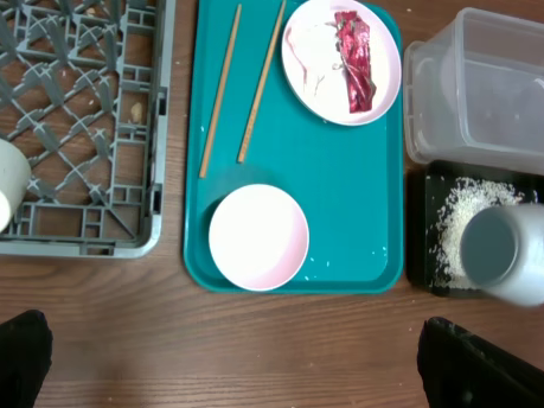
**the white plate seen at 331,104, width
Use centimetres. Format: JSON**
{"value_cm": 18.5}

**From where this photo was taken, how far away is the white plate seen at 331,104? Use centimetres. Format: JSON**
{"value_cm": 53.0}

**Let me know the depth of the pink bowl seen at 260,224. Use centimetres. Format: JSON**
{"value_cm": 46.4}

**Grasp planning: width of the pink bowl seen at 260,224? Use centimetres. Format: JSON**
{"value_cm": 11.9}

